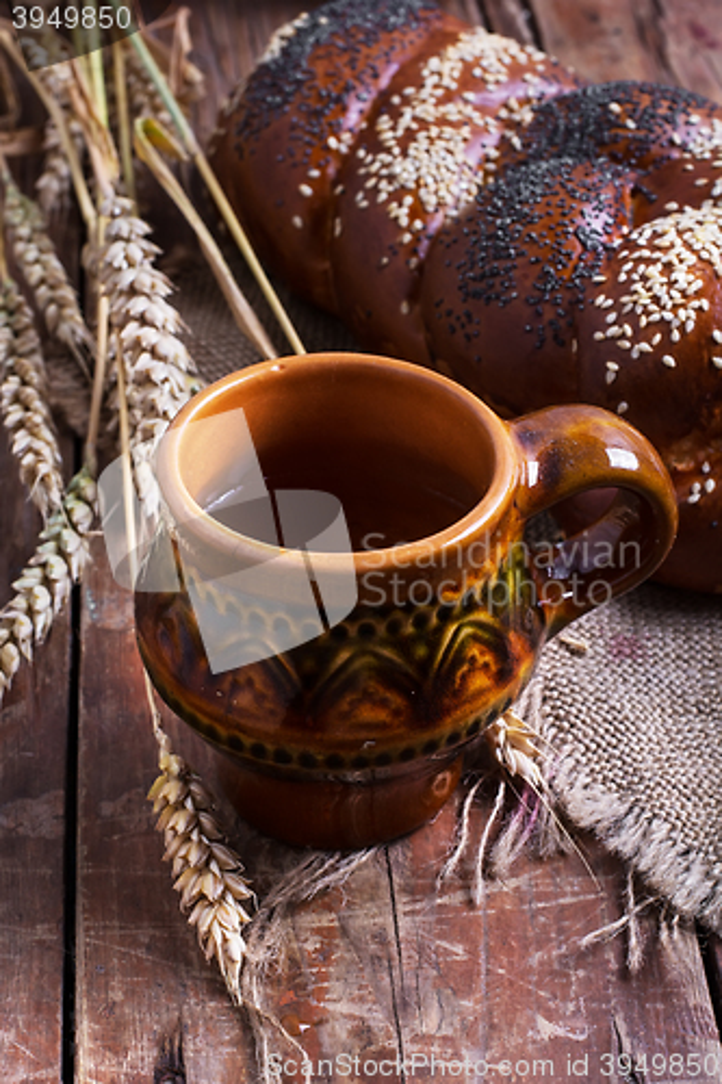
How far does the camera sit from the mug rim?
37.1 centimetres
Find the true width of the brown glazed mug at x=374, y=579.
10.4 centimetres
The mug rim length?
7.9 centimetres
